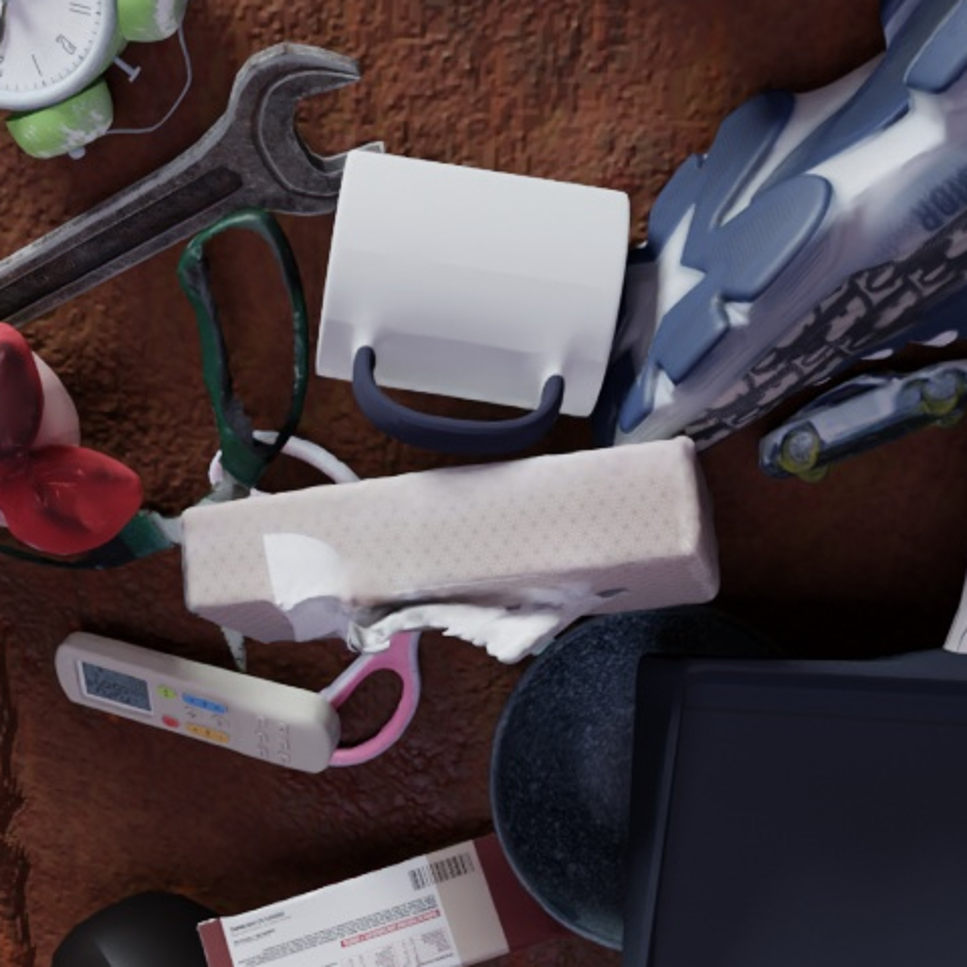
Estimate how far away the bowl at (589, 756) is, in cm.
74.1
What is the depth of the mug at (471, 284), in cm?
63.8
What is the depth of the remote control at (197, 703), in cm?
77.9
